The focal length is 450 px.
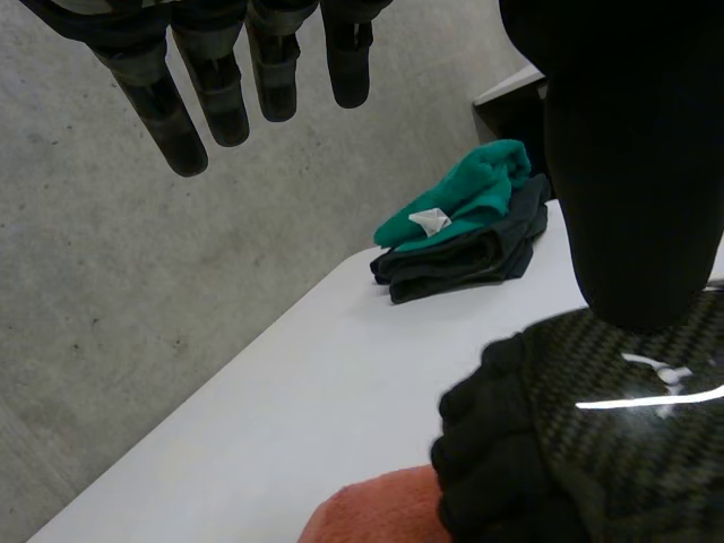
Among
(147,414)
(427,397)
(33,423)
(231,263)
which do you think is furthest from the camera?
(231,263)

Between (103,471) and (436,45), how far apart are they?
149.7cm

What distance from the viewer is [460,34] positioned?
5.475ft

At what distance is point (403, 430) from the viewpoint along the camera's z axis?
37.2 cm

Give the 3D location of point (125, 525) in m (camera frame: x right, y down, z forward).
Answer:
(-0.232, 0.244, 0.428)

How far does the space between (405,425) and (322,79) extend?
86.6 centimetres

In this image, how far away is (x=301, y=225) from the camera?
2.925 feet

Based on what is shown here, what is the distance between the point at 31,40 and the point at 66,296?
33.7cm

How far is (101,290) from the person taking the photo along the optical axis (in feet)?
1.938

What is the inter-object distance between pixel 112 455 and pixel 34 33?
0.559 m

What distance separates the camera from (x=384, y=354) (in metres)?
0.504

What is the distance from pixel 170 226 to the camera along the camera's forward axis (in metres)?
0.678

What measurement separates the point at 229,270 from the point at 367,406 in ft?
1.369

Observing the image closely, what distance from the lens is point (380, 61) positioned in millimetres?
1208

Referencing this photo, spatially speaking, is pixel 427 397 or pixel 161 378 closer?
pixel 427 397

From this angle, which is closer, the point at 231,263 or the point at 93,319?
the point at 93,319

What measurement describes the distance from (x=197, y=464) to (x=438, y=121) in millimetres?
1243

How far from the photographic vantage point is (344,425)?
41.5 centimetres

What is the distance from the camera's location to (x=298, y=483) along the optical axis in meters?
0.369

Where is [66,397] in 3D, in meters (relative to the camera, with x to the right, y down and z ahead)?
(-0.365, 0.151, 0.541)

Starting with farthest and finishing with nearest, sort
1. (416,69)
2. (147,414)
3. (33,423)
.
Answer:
(416,69), (147,414), (33,423)

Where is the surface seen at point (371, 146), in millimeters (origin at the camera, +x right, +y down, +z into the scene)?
(21, -325, 1118)

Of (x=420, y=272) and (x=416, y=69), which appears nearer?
(x=420, y=272)
